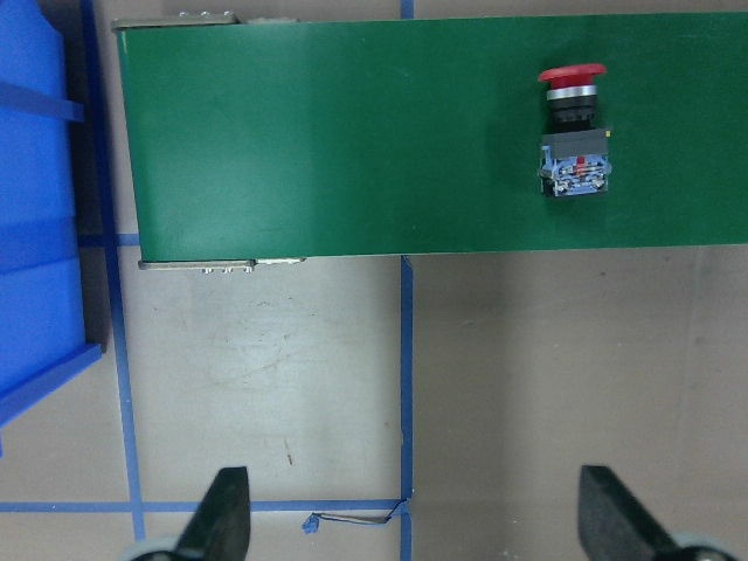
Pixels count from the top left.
Relative to the gripper, is the blue bin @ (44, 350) on the left?

Yes.

